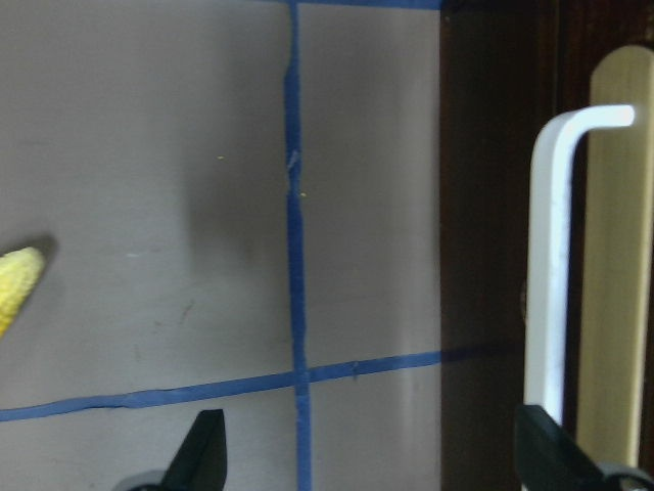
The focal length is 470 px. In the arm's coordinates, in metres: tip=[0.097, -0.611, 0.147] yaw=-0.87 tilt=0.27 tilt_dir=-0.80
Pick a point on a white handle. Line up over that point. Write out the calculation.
White handle: at (557, 138)
Going straight down, the gripper lands at: (286, 314)
Gap right in the picture ≈ 0.070 m
Gap up in the picture ≈ 0.093 m
Picture right, in the arm's axes = (cos(yaw), sin(yaw)) = (cos(-0.87), sin(-0.87)) = (0.645, -0.764)
Picture up, in the arm's axes = (-sin(yaw), cos(yaw)) = (0.764, 0.645)
Move = gap right * picture right + gap up * picture up = 0.070 * (0.645, -0.764) + 0.093 * (0.764, 0.645) = (0.116, 0.007) m
Goal = tip + move = (0.097, -0.611) + (0.116, 0.007) = (0.213, -0.604) m
Length of the move = sqrt(0.116^2 + 0.007^2) = 0.116 m
Lined up before the move (within 0.02 m)? 0.116 >= 0.02, so no
